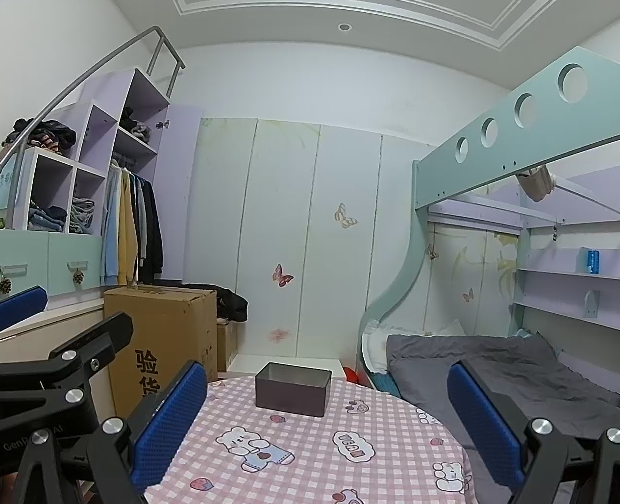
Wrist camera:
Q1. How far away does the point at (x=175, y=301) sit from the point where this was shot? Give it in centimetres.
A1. 104 cm

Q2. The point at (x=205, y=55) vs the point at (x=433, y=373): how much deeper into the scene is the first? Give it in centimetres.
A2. 60 cm

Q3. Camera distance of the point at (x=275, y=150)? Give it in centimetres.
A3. 179 cm

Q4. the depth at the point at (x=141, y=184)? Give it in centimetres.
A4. 145 cm

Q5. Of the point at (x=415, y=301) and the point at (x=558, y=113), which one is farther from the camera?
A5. the point at (x=415, y=301)

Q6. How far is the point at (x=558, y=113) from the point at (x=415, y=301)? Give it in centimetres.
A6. 141 cm

